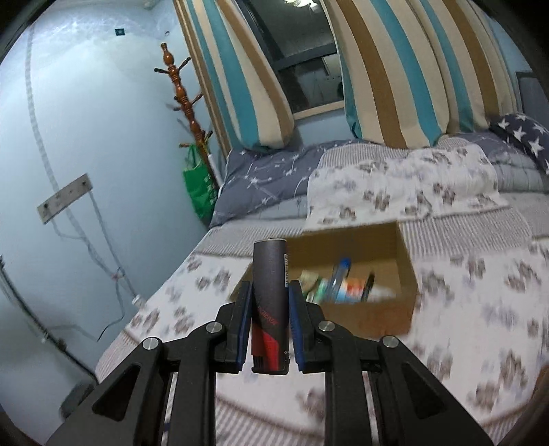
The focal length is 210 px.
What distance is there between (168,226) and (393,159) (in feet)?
4.050

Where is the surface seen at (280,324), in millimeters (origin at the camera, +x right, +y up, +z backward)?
(6, -47, -99)

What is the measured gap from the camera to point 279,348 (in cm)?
9.4

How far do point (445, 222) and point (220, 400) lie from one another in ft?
2.376

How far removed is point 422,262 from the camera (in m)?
0.405

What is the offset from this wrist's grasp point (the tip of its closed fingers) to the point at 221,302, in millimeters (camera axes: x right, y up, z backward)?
(-131, -161, -425)

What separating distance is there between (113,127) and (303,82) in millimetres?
1184

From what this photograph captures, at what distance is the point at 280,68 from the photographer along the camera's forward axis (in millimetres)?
1046

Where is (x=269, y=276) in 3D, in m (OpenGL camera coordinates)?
(0.001, -0.023, -0.107)

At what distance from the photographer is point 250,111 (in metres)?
1.039

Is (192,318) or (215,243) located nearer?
(192,318)

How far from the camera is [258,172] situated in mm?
1065

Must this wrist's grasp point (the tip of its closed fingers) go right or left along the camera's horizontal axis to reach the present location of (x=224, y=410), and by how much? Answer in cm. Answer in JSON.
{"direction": "left", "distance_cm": 8.1}

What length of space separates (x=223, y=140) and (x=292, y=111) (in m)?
0.480

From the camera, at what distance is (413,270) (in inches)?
10.46

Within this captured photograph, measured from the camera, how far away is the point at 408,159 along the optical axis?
0.656 metres

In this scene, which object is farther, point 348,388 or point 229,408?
point 229,408

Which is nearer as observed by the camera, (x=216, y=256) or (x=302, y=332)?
(x=302, y=332)

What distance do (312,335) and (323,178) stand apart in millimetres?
794

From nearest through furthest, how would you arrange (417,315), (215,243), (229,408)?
(229,408), (417,315), (215,243)

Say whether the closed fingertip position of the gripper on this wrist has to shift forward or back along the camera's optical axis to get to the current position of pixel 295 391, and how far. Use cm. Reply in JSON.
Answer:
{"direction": "forward", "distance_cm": 15.3}

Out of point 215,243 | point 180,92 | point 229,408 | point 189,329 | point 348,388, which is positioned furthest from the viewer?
point 180,92

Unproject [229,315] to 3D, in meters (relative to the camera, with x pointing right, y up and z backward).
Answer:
(-0.017, -0.037, -0.086)

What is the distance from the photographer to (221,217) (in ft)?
3.382

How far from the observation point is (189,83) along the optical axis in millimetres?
1114

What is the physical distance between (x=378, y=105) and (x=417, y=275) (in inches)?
36.54

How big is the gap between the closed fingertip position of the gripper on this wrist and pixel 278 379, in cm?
29.7
